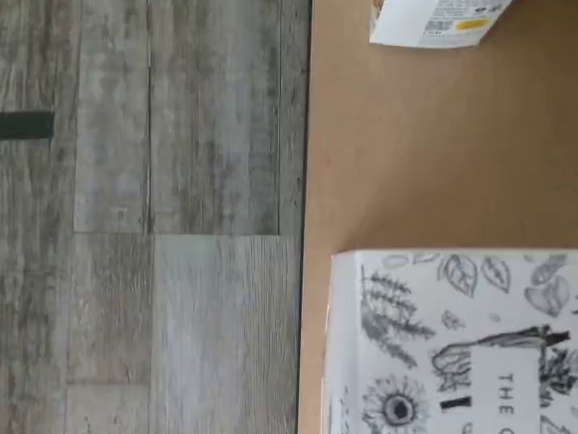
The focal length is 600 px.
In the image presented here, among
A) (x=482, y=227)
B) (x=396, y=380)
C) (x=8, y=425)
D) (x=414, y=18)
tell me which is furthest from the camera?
(x=8, y=425)

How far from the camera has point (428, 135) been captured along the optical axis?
1.057ft

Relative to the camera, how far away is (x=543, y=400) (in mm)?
129

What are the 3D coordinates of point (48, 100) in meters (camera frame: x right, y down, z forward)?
(-0.160, -0.077, 0.403)

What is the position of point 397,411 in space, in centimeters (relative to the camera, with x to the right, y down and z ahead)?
(2.4, 4.3, 13.3)

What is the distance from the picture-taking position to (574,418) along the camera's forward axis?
0.128 m

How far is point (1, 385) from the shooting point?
0.389 m

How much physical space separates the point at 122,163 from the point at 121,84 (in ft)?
0.173

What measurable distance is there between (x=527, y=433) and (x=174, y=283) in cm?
29.3

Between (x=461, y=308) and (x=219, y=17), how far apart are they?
1.066 ft

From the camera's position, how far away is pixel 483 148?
321 millimetres

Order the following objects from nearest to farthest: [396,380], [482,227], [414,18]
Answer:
1. [396,380]
2. [414,18]
3. [482,227]

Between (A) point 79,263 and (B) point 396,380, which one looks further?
(A) point 79,263

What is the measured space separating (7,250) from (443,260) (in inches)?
13.39

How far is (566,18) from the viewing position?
32.5 cm

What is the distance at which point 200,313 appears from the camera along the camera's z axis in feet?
1.282

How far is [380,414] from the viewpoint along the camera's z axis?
0.438 feet

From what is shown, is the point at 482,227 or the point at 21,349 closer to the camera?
the point at 482,227

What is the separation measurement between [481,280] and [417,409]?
1.26 inches

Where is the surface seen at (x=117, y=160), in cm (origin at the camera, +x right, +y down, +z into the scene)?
(-11.3, -3.7, 39.9)

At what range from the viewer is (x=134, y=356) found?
38.9 centimetres

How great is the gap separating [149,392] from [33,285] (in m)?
0.103
